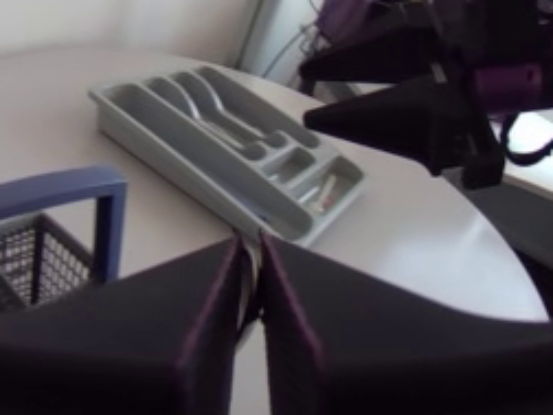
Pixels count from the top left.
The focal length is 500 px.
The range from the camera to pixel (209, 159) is 676 mm.
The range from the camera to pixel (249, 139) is 788 mm.
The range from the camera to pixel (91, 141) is 642 mm.
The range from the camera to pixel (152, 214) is 578 mm.
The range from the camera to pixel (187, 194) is 632 mm.
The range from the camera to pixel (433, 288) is 659 mm.
